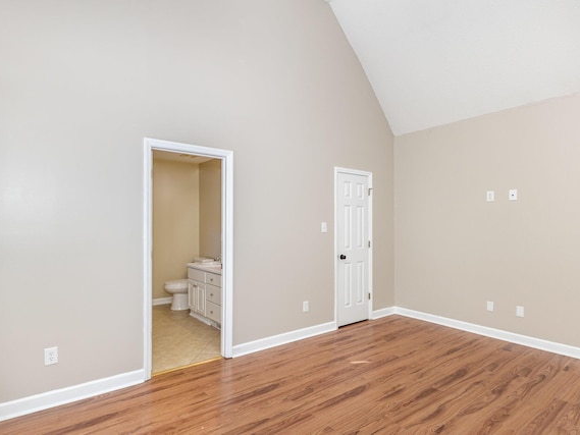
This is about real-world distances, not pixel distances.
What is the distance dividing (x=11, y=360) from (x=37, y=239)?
2.84ft

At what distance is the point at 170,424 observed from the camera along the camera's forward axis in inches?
91.3

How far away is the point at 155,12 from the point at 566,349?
5.29 metres

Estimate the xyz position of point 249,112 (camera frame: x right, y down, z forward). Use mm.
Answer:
(-441, -1137, 3657)

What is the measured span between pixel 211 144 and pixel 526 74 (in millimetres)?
3484

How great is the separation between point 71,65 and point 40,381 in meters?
2.42

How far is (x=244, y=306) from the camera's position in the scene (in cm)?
357

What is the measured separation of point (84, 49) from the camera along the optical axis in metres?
2.68

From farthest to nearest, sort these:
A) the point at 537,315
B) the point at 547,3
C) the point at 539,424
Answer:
1. the point at 537,315
2. the point at 547,3
3. the point at 539,424

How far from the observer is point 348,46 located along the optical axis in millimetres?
4647

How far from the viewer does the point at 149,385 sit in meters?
2.86

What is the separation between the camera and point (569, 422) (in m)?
2.40

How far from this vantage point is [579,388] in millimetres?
2882

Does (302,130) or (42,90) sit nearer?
(42,90)

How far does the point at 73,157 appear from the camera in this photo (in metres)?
2.64

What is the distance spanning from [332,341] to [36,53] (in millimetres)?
3888

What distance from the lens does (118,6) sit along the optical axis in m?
2.83

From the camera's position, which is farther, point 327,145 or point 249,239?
point 327,145

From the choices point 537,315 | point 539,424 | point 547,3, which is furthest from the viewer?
point 537,315

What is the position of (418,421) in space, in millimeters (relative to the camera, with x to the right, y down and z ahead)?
(904, 1434, 2386)

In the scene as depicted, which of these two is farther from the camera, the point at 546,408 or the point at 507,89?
the point at 507,89

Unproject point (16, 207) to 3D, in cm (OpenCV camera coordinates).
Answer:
(-197, -7, 243)

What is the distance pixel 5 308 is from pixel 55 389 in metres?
0.72
